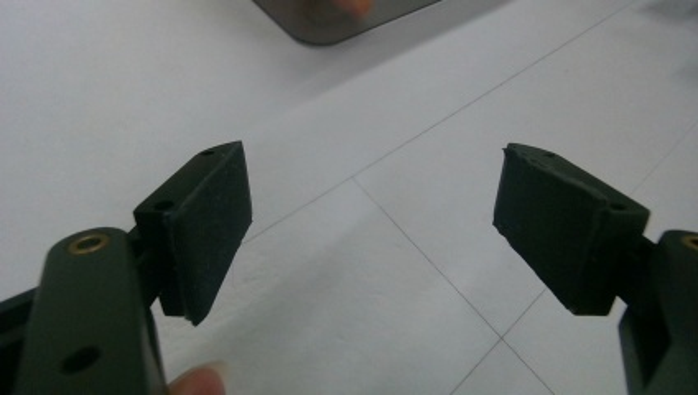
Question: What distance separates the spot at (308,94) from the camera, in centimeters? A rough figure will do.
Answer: That's 20cm.

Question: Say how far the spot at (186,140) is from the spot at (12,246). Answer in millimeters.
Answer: That's roughly 77mm.

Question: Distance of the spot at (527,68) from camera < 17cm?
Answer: no

